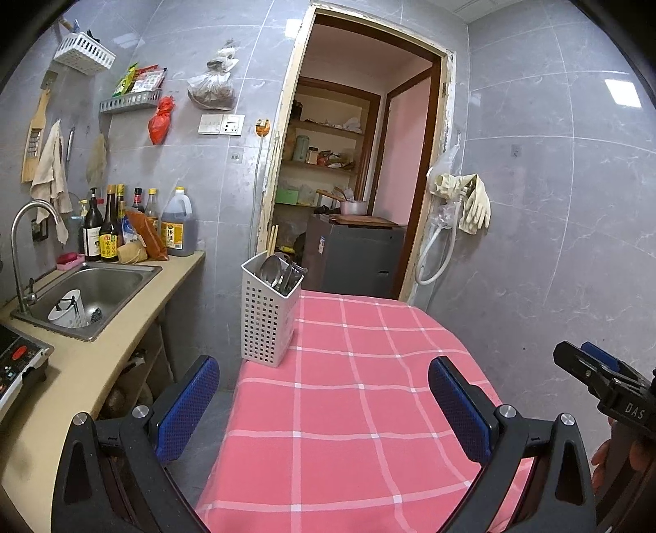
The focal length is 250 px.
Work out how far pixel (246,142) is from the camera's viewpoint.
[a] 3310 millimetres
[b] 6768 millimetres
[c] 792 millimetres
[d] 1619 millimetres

[c]

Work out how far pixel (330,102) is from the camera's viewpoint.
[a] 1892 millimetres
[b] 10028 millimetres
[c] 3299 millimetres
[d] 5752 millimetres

[a]

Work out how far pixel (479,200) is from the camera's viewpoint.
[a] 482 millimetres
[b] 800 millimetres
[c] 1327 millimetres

[b]

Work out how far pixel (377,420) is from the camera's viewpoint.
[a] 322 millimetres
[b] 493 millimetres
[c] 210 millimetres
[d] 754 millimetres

[a]

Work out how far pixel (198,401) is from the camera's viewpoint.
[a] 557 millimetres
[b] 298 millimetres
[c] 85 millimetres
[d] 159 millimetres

[c]

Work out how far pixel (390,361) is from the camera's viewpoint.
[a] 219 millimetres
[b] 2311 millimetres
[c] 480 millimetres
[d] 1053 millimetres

[c]

